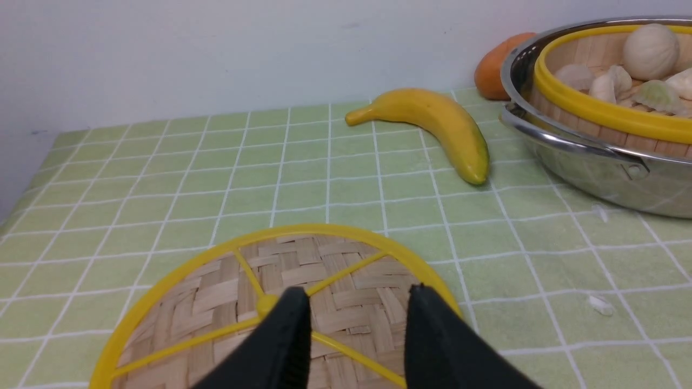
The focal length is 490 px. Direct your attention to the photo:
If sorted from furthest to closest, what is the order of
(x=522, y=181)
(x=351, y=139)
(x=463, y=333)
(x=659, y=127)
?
(x=351, y=139), (x=522, y=181), (x=659, y=127), (x=463, y=333)

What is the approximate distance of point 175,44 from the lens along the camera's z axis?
0.505 metres

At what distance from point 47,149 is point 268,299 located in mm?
386

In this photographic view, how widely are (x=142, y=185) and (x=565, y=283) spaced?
36.7 centimetres

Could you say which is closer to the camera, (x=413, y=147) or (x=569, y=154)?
(x=569, y=154)

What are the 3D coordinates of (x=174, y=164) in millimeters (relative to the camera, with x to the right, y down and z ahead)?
(-171, -36, 482)

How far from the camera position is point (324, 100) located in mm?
560

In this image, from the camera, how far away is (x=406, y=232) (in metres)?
0.366

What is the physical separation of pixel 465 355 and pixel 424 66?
0.496 m

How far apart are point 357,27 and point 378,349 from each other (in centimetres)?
35.9

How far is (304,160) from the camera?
0.464m

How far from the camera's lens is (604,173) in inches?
12.61

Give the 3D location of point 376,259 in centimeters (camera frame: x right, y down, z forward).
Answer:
(1.8, 3.9, 32.6)

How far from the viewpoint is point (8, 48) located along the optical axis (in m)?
0.492

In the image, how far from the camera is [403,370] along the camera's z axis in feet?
0.824

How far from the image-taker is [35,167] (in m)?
0.509

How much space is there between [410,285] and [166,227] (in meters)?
0.215

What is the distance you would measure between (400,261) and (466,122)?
0.162 meters

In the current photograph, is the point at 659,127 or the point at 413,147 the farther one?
the point at 413,147

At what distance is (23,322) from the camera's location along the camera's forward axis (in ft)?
1.094

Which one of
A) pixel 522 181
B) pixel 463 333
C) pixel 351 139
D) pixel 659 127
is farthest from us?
pixel 351 139

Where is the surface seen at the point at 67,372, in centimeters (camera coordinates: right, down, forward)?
(-17.0, 10.4, 29.7)

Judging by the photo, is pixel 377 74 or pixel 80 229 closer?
pixel 80 229
